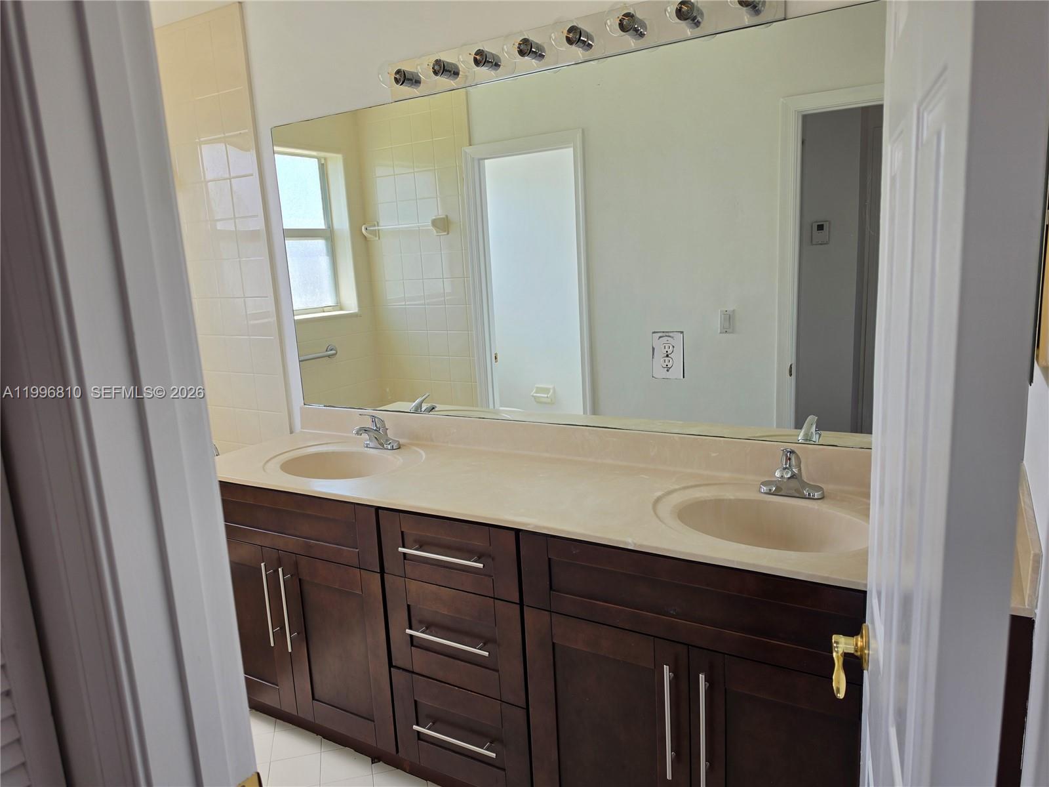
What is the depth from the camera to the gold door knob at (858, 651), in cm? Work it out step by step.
Edge pixels: (842, 635), (842, 699)
True size across the view ≈ 8.6 cm
Apparent size = 699 − 635 = 64 px
Focal length ≈ 700 px
Depth = focal length × true size / apparent size = 700 × 8.6 / 64 = 94.1 cm
